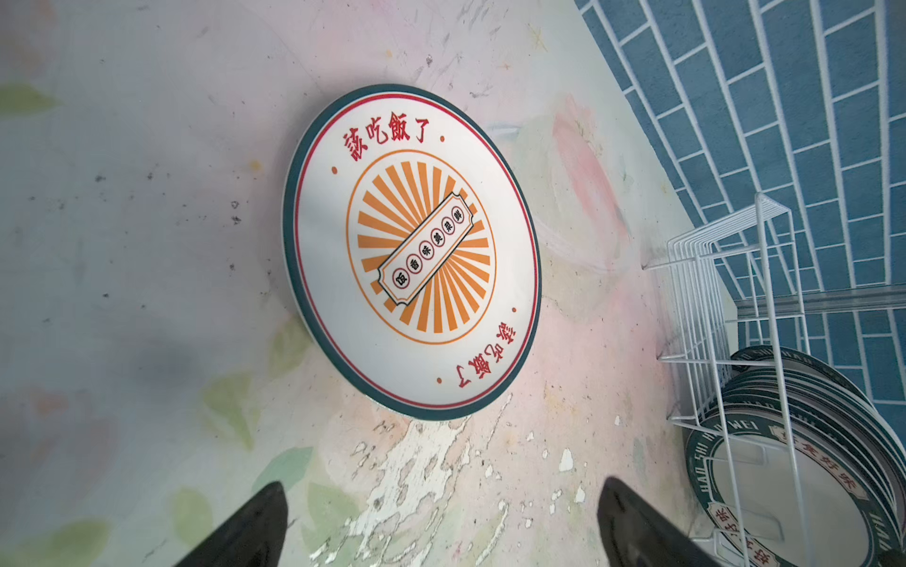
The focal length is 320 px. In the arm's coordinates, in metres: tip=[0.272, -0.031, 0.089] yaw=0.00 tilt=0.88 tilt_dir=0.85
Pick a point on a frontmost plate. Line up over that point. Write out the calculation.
Frontmost plate: pixel (410, 243)
Spot straight below the gripper: (333, 442)
Gap right in the image ≈ 0.040 m
Gap up in the image ≈ 0.102 m
Image right, in the arm's axes = (cos(yaw), sin(yaw)) = (cos(0.00), sin(0.00)) = (1.000, 0.000)
Image up, in the arm's axes = (-sin(yaw), cos(yaw)) = (0.000, 1.000)
Move = gap right * image right + gap up * image up = 0.040 * (1.000, 0.000) + 0.102 * (0.000, 1.000) = (0.040, 0.102) m
Goal = tip + move = (0.272, -0.031) + (0.040, 0.102) = (0.312, 0.071) m
Length of the move = sqrt(0.040^2 + 0.102^2) = 0.110 m
Lined up to begin with (within 0.02 m)? 0.110 >= 0.02, so no
